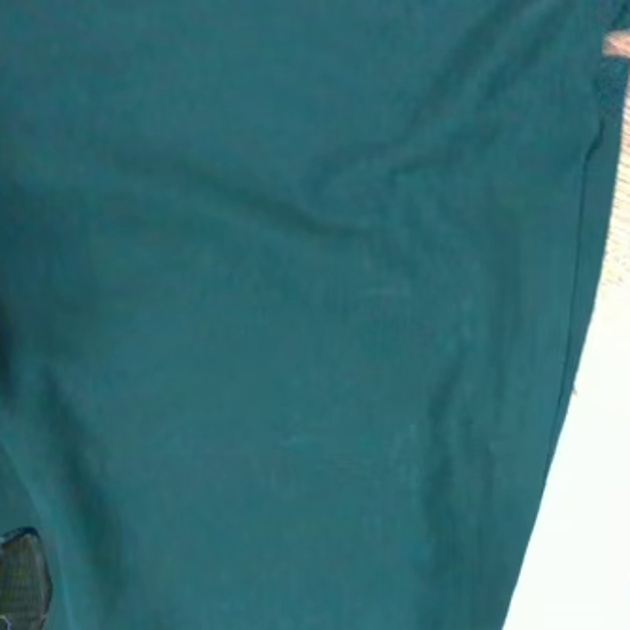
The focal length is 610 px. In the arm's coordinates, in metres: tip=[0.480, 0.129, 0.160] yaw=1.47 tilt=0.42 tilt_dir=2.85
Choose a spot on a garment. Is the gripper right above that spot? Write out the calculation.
Garment: pixel (182, 238)
Going straight down, the gripper lands at: (323, 412)
Gap right in the image: about -0.059 m
Gap up in the image: about 0.072 m
Image right, in the arm's axes = (cos(yaw), sin(yaw)) = (cos(1.47), sin(1.47)) = (0.101, 0.995)
Image up, in the arm's axes = (-sin(yaw), cos(yaw)) = (-0.995, 0.101)
Move = gap right * image right + gap up * image up = -0.059 * (0.101, 0.995) + 0.072 * (-0.995, 0.101) = (-0.078, -0.051) m
Goal = tip + move = (0.480, 0.129) + (-0.078, -0.051) = (0.402, 0.078) m
Distance to move = sqrt((-0.078)^2 + (-0.051)^2) = 0.093 m
Lined up (within 0.02 m)? 0.093 >= 0.02, so no
